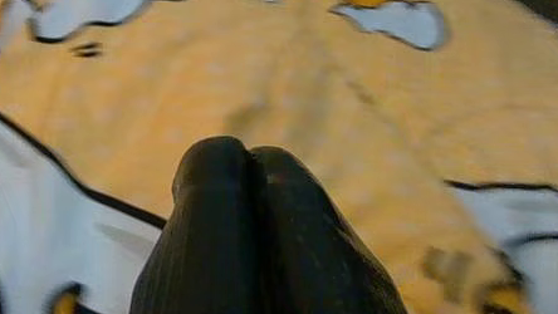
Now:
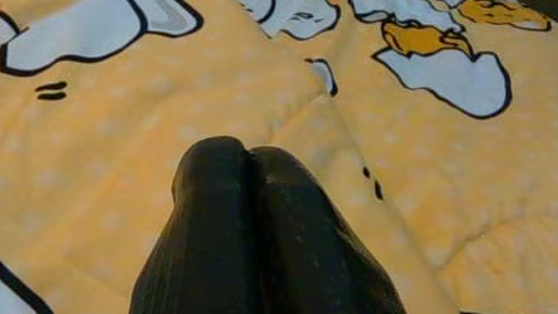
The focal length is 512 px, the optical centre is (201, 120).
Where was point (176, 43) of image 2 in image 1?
[182, 4]
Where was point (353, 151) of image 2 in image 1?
[342, 72]
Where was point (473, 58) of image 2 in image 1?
[411, 6]
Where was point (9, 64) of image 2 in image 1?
[40, 34]
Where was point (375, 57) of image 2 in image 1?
[333, 10]
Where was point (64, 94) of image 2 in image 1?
[98, 52]
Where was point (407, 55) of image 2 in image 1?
[359, 8]
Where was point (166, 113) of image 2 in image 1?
[191, 56]
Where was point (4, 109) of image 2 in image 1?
[47, 70]
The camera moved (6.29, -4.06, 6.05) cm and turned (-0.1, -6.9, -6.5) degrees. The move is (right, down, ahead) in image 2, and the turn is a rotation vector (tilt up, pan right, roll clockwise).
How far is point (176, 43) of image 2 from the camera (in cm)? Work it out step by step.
In image 1: (182, 4)
Lens distortion: small
Corrected for the turn = (182, 4) rotated by (0.1, 6.9, 6.5) degrees = (257, 5)
Parallax in x = 257 - 176 = 81 px
Pixels from centre = 257 - 201 = 56 px
Depth = (focal length * move right - pixels from centre * move ahead) / parallax = (512 * 6.29 - 56 * 6.05) / 81 = (3220.48 - 338.8) / 81 = 2881.68 / 81 = 35.6 cm
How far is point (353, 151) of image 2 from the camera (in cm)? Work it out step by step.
In image 1: (342, 72)
Lens distortion: small
Corrected for the turn = (342, 72) rotated by (0.1, 6.9, 6.5) degrees = (416, 90)
Parallax in x = 416 - 353 = 63 px
Pixels from centre = 416 - 201 = 215 px
Depth = (focal length * move right - pixels from centre * move ahead) / parallax = (512 * 6.29 - 215 * 6.05) / 63 = (3220.48 - 1300.75) / 63 = 1919.73 / 63 = 30.5 cm
